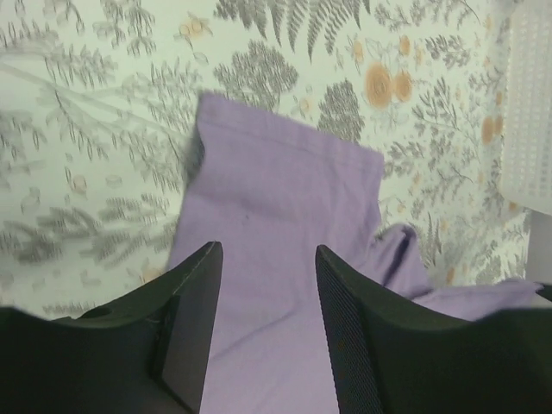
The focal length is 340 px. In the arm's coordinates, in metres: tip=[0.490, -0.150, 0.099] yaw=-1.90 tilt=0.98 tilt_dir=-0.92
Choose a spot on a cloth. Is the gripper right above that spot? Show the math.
Cloth: at (280, 189)
Going straight down, the gripper lands at: (186, 227)
Error right in the image ~ 0.075 m
Error up in the image ~ 0.021 m
Image right, in the arm's axes = (cos(yaw), sin(yaw)) = (cos(-1.90), sin(-1.90)) = (-0.323, -0.946)
Image up, in the arm's axes = (-sin(yaw), cos(yaw)) = (0.946, -0.323)
Move = error right * image right + error up * image up = 0.075 * (-0.323, -0.946) + 0.021 * (0.946, -0.323) = (-0.004, -0.078) m
Target = tip + move = (0.490, -0.150) + (-0.004, -0.078) = (0.486, -0.228) m
Length of the move = sqrt((-0.004)**2 + (-0.078)**2) = 0.078 m
Lined up (within 0.02 m)? 0.078 >= 0.02, so no
